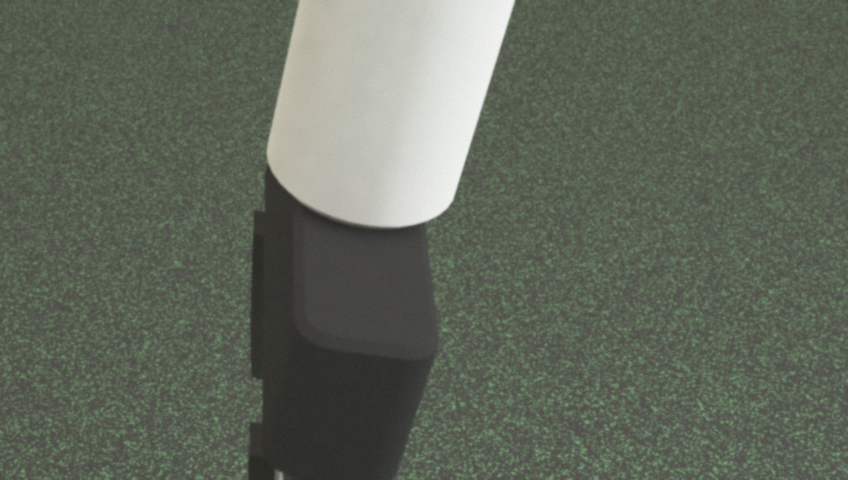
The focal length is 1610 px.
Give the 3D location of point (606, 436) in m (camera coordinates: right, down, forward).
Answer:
(0.133, 0.143, 1.171)

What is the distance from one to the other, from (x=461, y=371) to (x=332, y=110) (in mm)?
947

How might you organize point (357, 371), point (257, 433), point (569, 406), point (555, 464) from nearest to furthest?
point (357, 371), point (257, 433), point (555, 464), point (569, 406)

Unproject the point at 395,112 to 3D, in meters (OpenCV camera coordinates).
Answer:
(-0.006, -0.026, 0.325)

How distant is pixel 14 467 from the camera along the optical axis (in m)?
1.130

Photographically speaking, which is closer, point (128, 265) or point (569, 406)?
point (569, 406)

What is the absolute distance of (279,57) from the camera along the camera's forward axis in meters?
2.062

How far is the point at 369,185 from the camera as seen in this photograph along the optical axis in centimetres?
33.5

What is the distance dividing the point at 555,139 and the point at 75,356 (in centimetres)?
67.5

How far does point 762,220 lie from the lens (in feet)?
5.102

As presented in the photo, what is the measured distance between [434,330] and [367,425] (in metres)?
0.024

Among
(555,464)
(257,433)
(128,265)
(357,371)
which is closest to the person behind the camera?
(357,371)

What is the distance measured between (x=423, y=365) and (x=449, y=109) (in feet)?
0.173

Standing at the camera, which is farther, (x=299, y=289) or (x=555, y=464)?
(x=555, y=464)

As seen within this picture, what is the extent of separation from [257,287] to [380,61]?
0.389ft

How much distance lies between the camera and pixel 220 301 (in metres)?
1.383

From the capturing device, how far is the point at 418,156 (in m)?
0.333

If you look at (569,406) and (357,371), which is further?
(569,406)

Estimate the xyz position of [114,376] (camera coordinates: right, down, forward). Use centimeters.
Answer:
(-24.2, 10.7, 125.6)

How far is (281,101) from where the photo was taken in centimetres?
34.2

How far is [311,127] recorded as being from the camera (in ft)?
1.093

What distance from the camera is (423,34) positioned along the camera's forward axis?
0.314m
